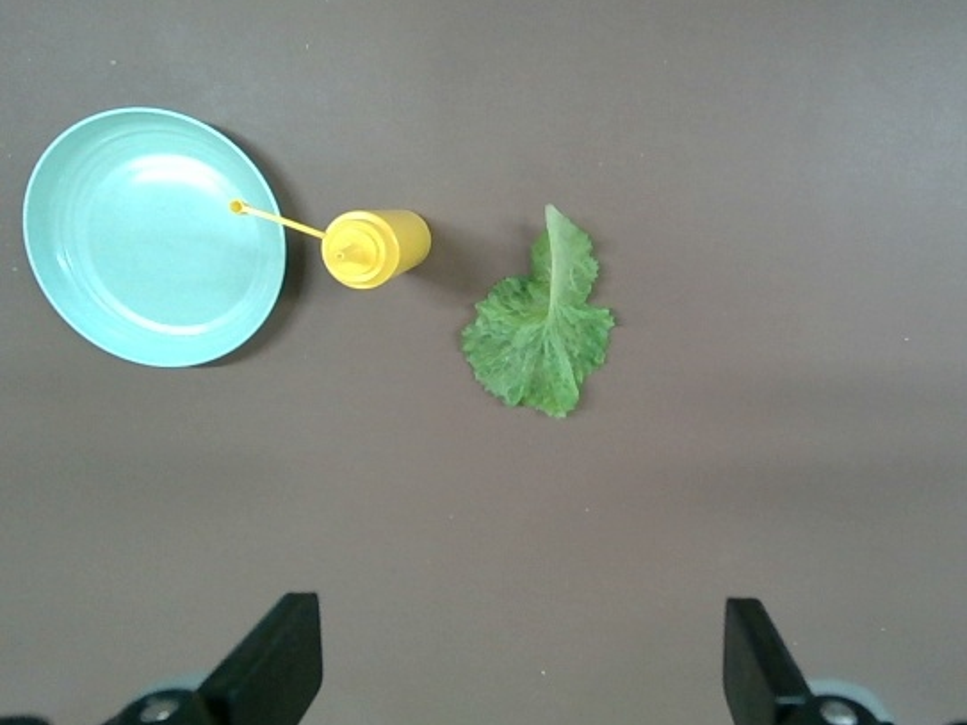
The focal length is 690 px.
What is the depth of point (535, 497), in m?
0.614
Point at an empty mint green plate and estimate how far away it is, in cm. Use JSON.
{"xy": [150, 236], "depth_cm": 54.9}
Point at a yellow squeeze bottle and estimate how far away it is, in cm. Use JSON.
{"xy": [378, 244], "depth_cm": 41.8}
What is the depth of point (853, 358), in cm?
59.7
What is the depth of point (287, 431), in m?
0.593
